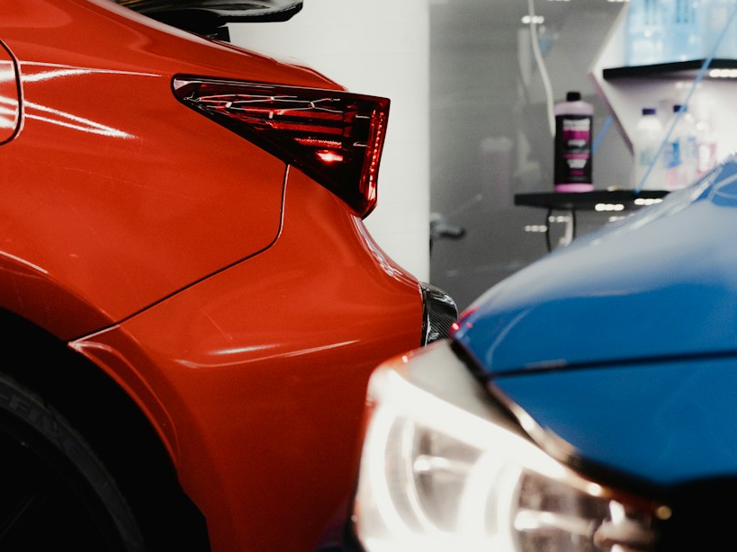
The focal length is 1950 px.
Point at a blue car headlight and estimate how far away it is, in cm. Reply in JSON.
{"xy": [489, 505], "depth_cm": 194.1}
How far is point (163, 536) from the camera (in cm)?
224.0
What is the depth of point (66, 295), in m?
2.188
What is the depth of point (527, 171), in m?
4.689
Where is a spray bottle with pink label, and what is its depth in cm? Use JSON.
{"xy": [572, 144], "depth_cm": 432.5}
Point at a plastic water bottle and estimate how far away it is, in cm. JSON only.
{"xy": [680, 5], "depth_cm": 434.9}
